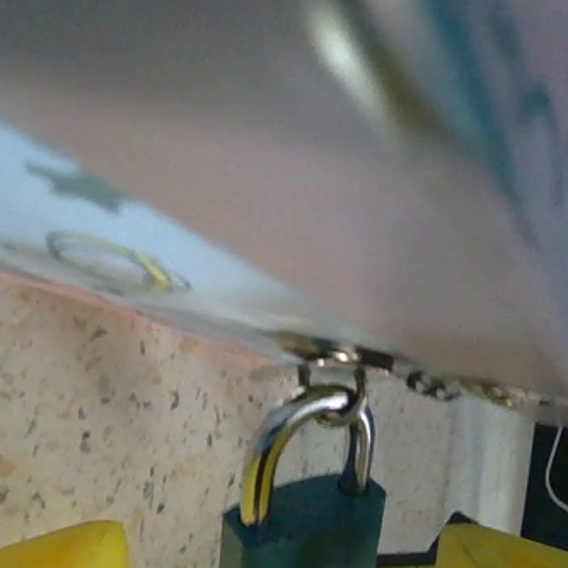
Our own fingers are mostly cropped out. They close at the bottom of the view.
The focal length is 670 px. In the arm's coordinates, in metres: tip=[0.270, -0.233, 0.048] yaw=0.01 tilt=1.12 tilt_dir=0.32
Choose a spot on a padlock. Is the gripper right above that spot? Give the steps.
Padlock: pixel (301, 539)
Going straight down, the gripper lands at: (281, 553)
Error right in the picture ~ -0.002 m
Error up in the picture ~ 0.004 m
Picture right, in the arm's axes = (cos(yaw), sin(yaw)) = (cos(0.01), sin(0.01)) = (1.000, 0.010)
Picture up, in the arm's axes = (-sin(yaw), cos(yaw)) = (-0.010, 1.000)
Move = error right * picture right + error up * picture up = -0.002 * (1.000, 0.010) + 0.004 * (-0.010, 1.000) = (-0.002, 0.004) m
Target = tip + move = (0.270, -0.233) + (-0.002, 0.004) = (0.268, -0.229) m
Length of the move = sqrt((-0.002)**2 + 0.004**2) = 0.004 m
Lined up (within 0.02 m)? 0.004 < 0.02, so yes
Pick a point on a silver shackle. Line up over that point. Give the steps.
Silver shackle: pixel (331, 405)
Going straight down, the gripper lands at: (281, 553)
Error right in the picture ~ 0.003 m
Error up in the picture ~ 0.022 m
Picture right, in the arm's axes = (cos(yaw), sin(yaw)) = (cos(0.01), sin(0.01)) = (1.000, 0.010)
Picture up, in the arm's axes = (-sin(yaw), cos(yaw)) = (-0.010, 1.000)
Move = error right * picture right + error up * picture up = 0.003 * (1.000, 0.010) + 0.022 * (-0.010, 1.000) = (0.003, 0.022) m
Target = tip + move = (0.270, -0.233) + (0.003, 0.022) = (0.273, -0.211) m
Length of the move = sqrt(0.003**2 + 0.022**2) = 0.022 m
Lined up before the move (within 0.02 m)? 0.022 >= 0.02, so no
